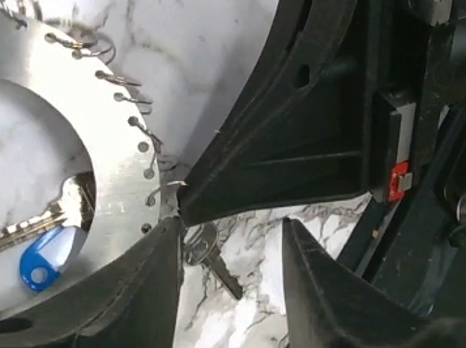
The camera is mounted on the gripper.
### Would the gripper be moving away from the silver key at <73, 209> if it traveled left? (yes/no)
No

### Does the gripper undershoot the silver key at <73, 209> with its fingertips when it advances 9.3 centimetres in its pointing direction? (yes/no)
No

